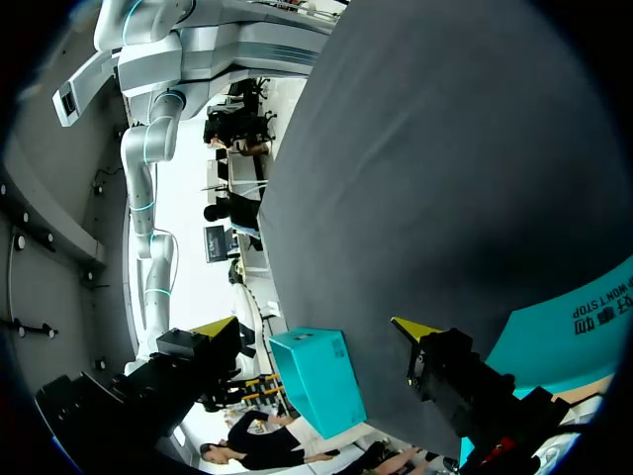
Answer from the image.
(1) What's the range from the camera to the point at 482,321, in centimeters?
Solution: 18.4
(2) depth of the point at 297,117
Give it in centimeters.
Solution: 55.8
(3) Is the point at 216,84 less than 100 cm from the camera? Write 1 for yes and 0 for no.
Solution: 1
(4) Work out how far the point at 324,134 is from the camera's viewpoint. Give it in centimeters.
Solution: 44.4
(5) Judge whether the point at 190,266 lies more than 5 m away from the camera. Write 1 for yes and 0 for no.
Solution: 0
